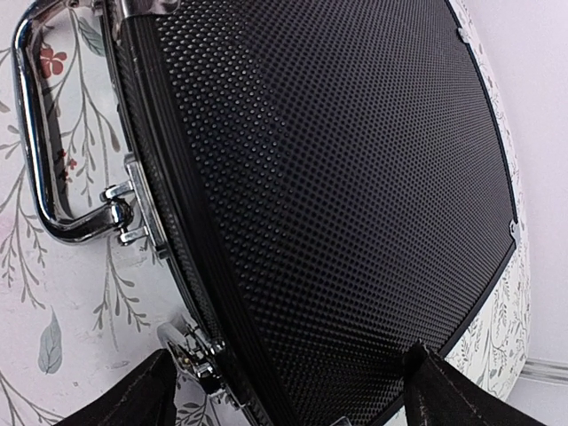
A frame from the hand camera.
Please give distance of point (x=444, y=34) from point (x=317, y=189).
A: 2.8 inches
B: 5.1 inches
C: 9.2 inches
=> B
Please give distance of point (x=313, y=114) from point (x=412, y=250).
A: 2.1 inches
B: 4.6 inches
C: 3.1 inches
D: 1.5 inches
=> A
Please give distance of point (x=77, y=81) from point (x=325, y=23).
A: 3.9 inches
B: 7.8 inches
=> A
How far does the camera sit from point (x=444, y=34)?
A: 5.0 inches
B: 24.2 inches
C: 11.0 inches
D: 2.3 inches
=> A
